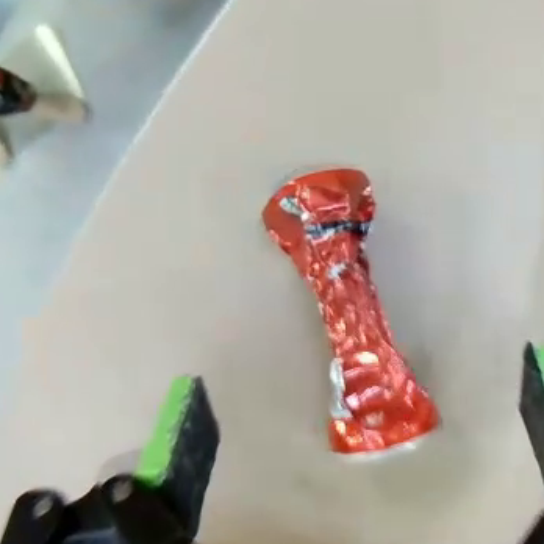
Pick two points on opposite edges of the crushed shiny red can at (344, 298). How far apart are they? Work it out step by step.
Real size ≈ 11.8 cm
Endpoints: (308, 174), (389, 448)
Size in pixels = sqrt((389 - 308)^2 + (448 - 174)^2) = 286 px
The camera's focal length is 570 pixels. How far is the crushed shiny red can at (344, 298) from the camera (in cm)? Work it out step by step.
Depth = focal length * real size / size in pixels = 570 * 11.8 / 286 = 23.5 cm
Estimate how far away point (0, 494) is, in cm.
27.8
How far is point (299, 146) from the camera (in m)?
0.288
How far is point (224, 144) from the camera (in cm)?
29.2
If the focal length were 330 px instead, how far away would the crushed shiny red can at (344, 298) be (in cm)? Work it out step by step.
Depth = focal length * real size / size in pixels = 330 * 11.8 / 286 = 13.6 cm
